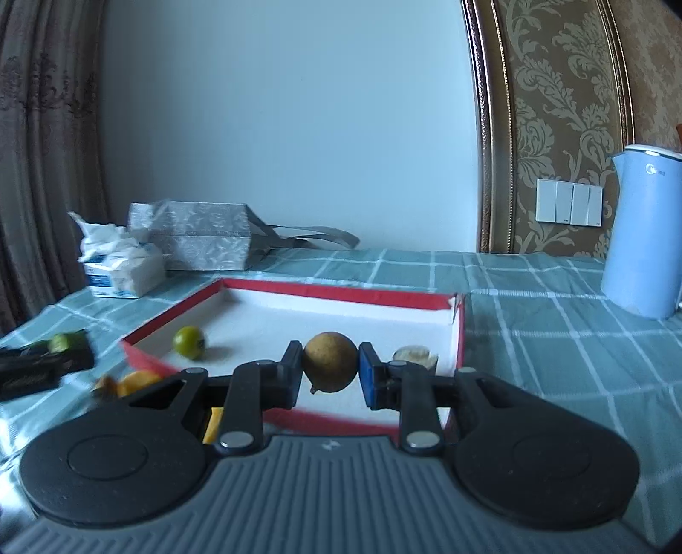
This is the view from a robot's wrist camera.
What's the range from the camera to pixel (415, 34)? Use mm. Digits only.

562

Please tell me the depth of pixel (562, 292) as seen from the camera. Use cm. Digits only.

36.5

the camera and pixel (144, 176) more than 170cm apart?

no

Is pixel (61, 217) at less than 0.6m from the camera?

no

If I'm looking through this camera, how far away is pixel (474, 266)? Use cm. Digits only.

49.4

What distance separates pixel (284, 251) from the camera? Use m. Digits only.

0.627

